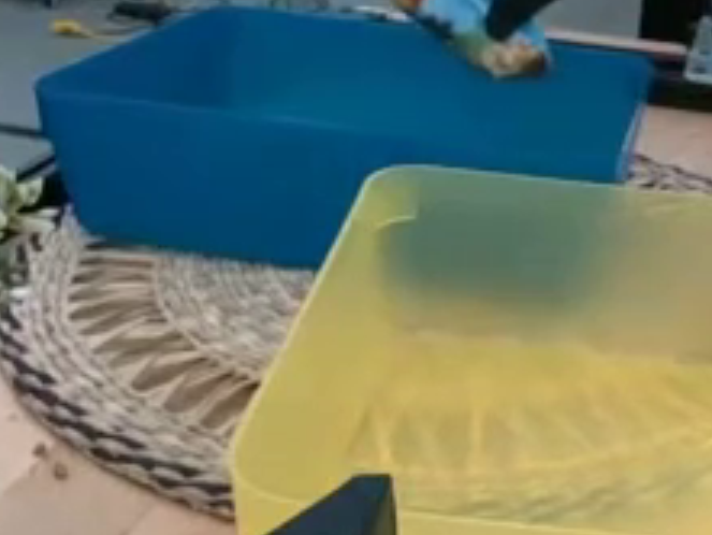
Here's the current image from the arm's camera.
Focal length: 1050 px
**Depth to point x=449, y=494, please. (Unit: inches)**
Approx. 13.3 in

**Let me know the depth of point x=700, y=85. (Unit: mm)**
Approx. 709 mm

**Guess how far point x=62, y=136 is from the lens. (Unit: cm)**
Approx. 48.0 cm

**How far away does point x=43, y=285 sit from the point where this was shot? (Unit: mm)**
Approx. 467 mm

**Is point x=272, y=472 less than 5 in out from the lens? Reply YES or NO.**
NO

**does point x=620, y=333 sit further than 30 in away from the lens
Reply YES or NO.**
NO

